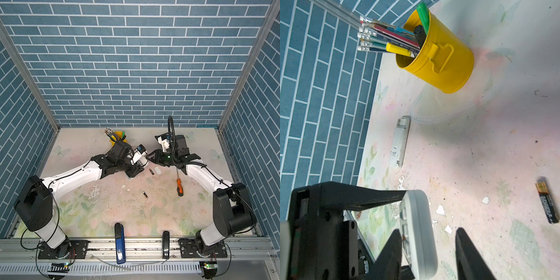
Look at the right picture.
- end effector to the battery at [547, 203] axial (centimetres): 7
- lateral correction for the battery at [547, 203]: right
